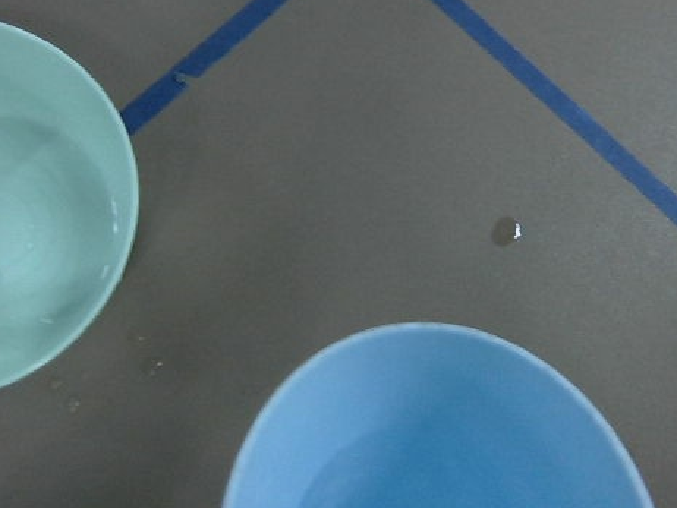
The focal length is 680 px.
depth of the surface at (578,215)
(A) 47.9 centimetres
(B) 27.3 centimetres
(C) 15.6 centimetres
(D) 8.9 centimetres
B
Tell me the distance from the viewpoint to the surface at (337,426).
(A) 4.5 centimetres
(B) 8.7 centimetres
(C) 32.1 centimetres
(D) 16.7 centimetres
D
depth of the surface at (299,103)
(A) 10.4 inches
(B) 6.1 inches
A
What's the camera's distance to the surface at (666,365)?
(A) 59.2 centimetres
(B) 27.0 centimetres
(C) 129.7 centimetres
B
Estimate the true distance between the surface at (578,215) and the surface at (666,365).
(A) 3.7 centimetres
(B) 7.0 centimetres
B
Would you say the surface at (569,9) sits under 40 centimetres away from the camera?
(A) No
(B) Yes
B
